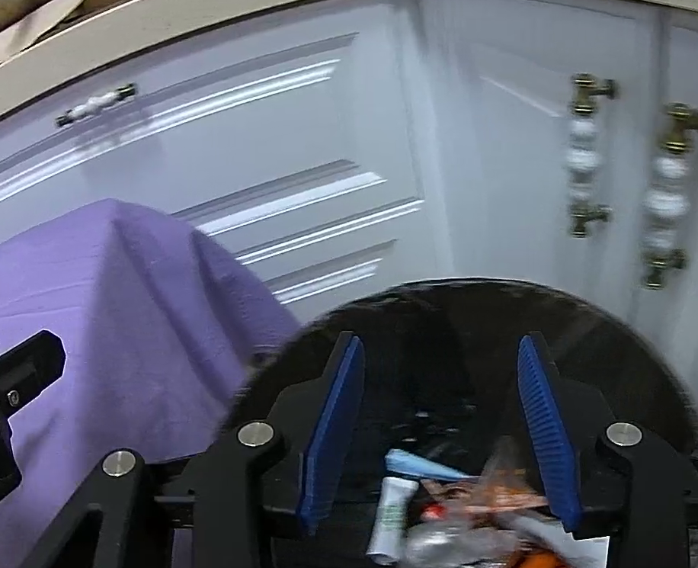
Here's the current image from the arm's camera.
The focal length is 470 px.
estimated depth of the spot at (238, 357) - 529 millimetres
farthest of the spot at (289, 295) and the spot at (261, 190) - The spot at (289, 295)
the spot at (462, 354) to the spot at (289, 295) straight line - 429 millimetres
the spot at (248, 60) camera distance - 515 millimetres
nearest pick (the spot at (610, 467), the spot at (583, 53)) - The spot at (610, 467)
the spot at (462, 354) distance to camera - 347 millimetres
